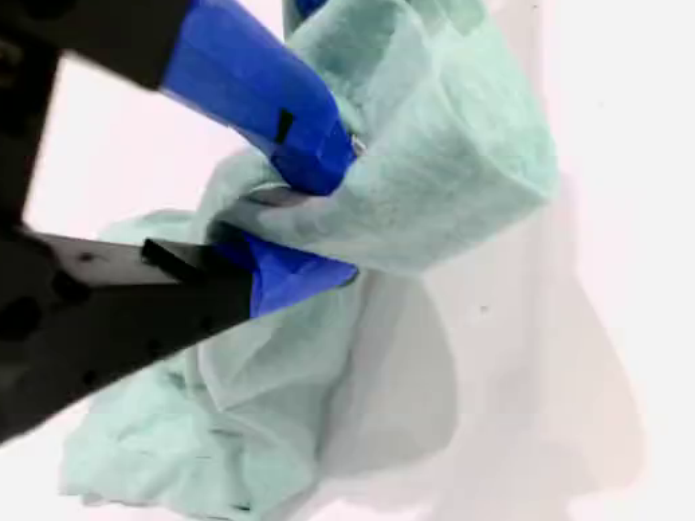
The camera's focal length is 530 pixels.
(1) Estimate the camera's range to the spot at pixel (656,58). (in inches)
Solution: Approximately 6 inches.
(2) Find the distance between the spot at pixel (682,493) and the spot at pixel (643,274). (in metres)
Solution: Approximately 0.05 metres.
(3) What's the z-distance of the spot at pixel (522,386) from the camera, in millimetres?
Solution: Approximately 137 millimetres.
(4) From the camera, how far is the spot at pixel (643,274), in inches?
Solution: Approximately 5 inches.
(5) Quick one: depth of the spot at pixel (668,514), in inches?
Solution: Approximately 4 inches.
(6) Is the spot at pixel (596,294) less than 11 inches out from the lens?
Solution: Yes.
